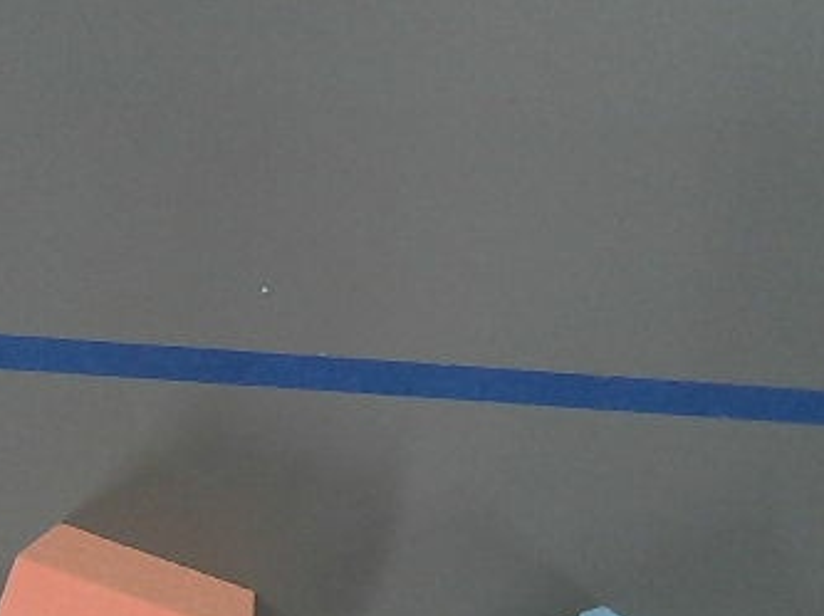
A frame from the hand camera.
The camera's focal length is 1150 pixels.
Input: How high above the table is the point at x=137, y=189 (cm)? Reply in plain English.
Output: It's 0.0 centimetres up.
